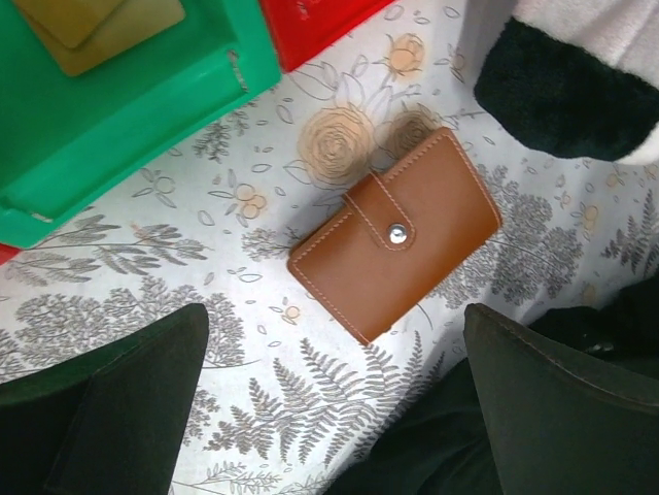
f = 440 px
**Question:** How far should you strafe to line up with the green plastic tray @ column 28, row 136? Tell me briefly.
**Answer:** Something like 4.7 in to the left.

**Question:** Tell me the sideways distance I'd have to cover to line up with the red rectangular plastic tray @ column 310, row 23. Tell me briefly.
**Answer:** 0.4 in to the left, roughly.

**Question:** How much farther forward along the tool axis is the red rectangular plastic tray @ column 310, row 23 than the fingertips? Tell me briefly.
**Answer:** 3.2 in from the fingertips.

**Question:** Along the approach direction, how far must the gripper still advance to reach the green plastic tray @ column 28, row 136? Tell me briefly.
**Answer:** Still 2.3 in.

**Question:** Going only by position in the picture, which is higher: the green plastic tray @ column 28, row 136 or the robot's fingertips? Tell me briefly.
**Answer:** In the picture, the green plastic tray @ column 28, row 136 appears higher than the robot's fingertips.

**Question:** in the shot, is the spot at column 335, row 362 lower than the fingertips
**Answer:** Yes.

